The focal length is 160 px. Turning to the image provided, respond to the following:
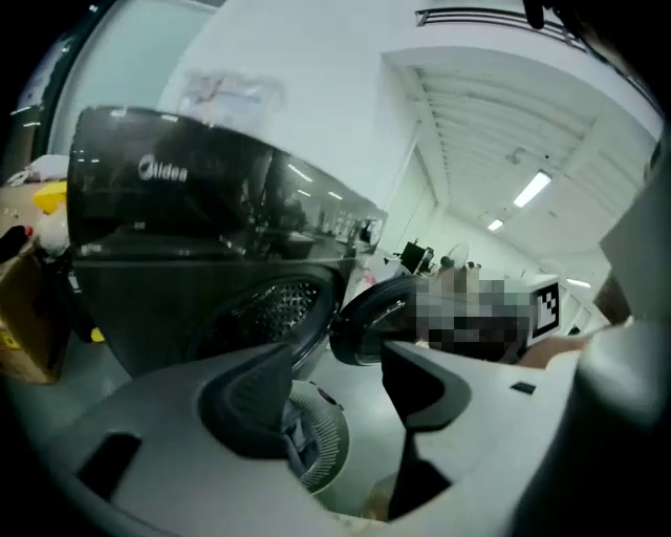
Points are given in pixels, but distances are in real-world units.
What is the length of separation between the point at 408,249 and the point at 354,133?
2.282m

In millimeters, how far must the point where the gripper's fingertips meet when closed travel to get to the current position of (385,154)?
1935

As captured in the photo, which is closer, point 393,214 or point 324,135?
point 324,135

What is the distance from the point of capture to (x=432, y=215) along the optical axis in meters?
4.448

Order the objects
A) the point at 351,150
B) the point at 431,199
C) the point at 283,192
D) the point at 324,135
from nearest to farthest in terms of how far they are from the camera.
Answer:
the point at 283,192, the point at 324,135, the point at 351,150, the point at 431,199

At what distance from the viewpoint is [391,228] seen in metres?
2.733

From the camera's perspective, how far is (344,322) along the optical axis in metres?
0.465

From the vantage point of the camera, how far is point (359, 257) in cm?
41.6

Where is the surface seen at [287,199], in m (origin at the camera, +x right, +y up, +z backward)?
(-0.048, 0.069, -0.151)

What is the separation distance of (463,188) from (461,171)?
2.445 feet

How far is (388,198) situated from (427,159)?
1516 mm

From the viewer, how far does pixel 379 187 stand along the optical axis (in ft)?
5.582

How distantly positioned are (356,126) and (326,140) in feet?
1.218

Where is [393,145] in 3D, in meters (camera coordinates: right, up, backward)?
(0.669, 1.385, -1.474)

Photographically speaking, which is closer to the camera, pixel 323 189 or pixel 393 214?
pixel 323 189

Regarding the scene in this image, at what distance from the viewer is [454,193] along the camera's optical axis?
11.462 ft

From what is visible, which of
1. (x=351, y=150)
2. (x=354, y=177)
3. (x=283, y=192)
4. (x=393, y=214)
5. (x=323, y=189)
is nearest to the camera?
(x=283, y=192)

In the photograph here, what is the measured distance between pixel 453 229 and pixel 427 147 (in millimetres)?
3322

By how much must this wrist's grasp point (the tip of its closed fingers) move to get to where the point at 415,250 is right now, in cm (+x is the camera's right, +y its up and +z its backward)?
(150.3, 36.9, -264.7)

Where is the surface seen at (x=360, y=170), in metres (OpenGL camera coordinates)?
(0.239, 0.913, -1.348)

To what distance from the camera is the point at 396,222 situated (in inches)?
109.15

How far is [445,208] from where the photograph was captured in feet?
14.580

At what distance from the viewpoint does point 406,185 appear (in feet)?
7.726

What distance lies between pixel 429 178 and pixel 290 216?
3.980 m

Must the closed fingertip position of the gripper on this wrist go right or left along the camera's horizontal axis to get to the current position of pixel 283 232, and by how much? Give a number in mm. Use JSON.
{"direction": "left", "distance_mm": 63}
